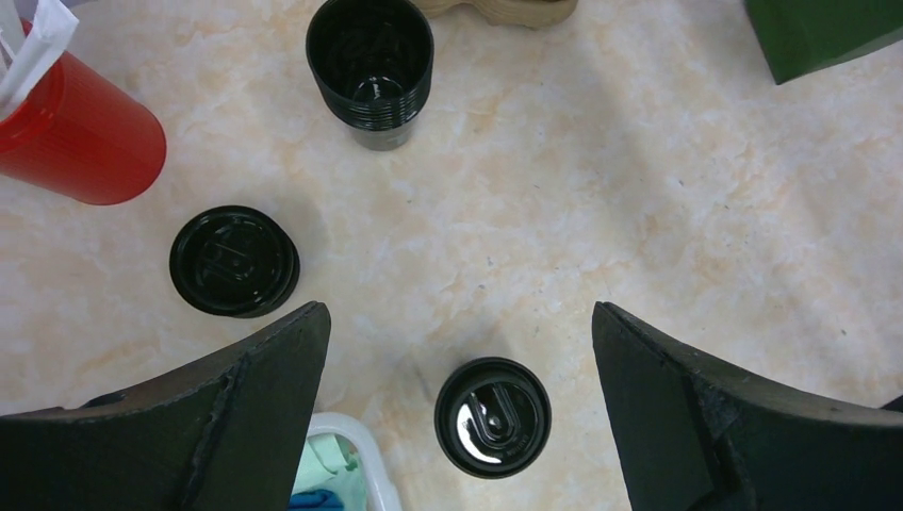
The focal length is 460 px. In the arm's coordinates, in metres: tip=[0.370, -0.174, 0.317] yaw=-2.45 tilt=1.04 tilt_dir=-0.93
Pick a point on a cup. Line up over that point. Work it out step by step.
Cup: at (367, 34)
Going straight down, the gripper lands at: (431, 328)
Error right in the picture ~ -0.058 m
Error up in the picture ~ 0.227 m
Picture right, in the arm's axes = (cos(yaw), sin(yaw)) = (cos(-2.45), sin(-2.45)) = (-0.770, -0.638)
Picture up, in the arm's axes = (-sin(yaw), cos(yaw)) = (0.638, -0.770)
Move = error right * picture right + error up * picture up = -0.058 * (-0.770, -0.638) + 0.227 * (0.638, -0.770) = (0.189, -0.138) m
New position = tip + move = (0.370, -0.174) + (0.189, -0.138) = (0.559, -0.312) m
Length of the move = sqrt(0.189**2 + (-0.138)**2) = 0.234 m
Lined up before moving (within 0.02 m)? 0.234 >= 0.02, so no
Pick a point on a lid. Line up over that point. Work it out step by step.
Lid: at (233, 256)
Going straight down, the gripper lands at: (431, 328)
Error right in the picture ~ -0.168 m
Error up in the picture ~ 0.057 m
Picture right, in the arm's axes = (cos(yaw), sin(yaw)) = (cos(-2.45), sin(-2.45)) = (-0.770, -0.638)
Picture up, in the arm's axes = (-sin(yaw), cos(yaw)) = (0.638, -0.770)
Move = error right * picture right + error up * picture up = -0.168 * (-0.770, -0.638) + 0.057 * (0.638, -0.770) = (0.166, 0.063) m
New position = tip + move = (0.370, -0.174) + (0.166, 0.063) = (0.536, -0.111) m
Length of the move = sqrt(0.166**2 + 0.063**2) = 0.178 m
Lined up before moving (within 0.02 m)? 0.178 >= 0.02, so no
